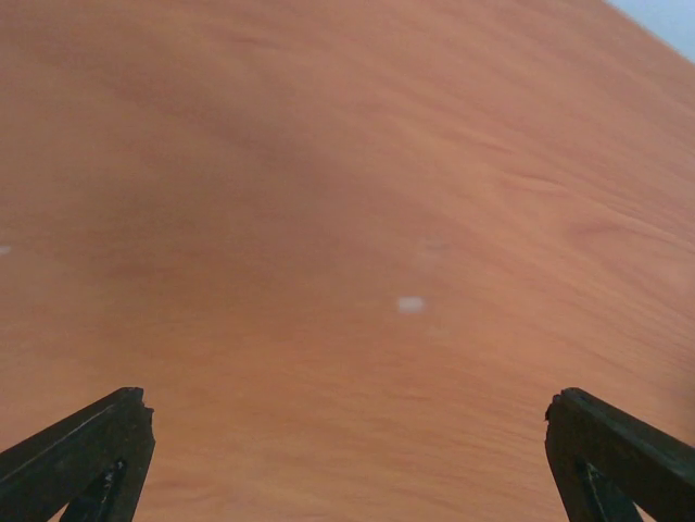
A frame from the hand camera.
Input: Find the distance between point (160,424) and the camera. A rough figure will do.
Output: ~6 in
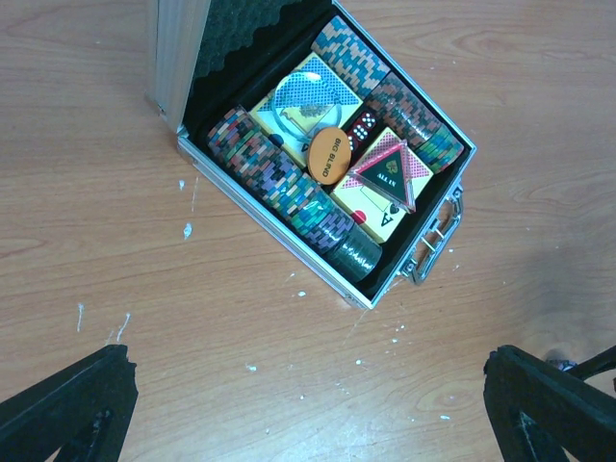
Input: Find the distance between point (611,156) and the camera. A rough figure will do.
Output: ~20 in
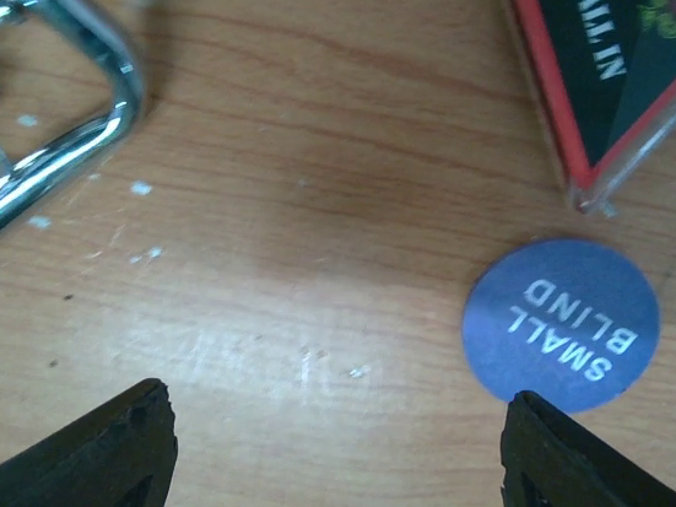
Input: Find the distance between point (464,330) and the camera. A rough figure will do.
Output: ~5 in
